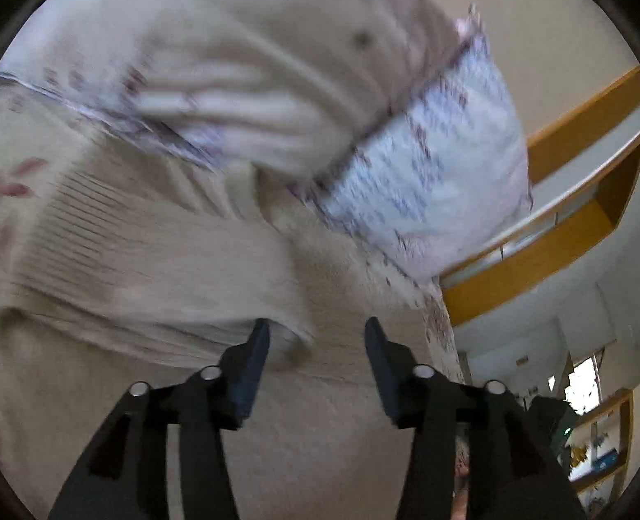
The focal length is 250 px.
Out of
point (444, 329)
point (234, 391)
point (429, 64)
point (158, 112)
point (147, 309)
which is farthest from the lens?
point (444, 329)

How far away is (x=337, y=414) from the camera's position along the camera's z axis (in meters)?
0.189

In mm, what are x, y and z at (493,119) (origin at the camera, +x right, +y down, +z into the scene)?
(267, -217, 274)

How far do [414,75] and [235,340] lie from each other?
33.3 centimetres

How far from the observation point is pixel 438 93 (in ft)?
0.846

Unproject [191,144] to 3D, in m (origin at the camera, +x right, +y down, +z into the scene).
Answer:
(-0.115, -0.105, 0.189)

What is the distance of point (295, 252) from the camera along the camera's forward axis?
265 mm

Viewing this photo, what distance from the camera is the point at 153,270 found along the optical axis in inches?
5.38

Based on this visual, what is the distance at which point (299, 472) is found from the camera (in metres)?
0.133

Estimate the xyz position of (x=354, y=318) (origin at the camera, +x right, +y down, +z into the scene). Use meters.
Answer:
(0.039, 0.067, 0.285)

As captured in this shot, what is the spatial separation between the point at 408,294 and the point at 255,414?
0.396m

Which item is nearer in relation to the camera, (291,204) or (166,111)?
(166,111)

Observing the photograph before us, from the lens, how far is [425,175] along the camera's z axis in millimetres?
319

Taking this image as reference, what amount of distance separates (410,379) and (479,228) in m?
0.456

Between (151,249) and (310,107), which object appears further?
(310,107)

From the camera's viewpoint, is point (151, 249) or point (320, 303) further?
point (320, 303)

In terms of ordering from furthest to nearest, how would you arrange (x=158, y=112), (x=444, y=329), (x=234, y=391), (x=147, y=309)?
(x=444, y=329) → (x=158, y=112) → (x=147, y=309) → (x=234, y=391)

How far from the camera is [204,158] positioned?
0.658ft

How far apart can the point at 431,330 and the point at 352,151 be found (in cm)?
38.4

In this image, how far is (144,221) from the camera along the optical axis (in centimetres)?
14.6

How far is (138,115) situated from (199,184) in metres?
0.090

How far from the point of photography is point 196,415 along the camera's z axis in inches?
2.01

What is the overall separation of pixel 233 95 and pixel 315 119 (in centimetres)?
8.3
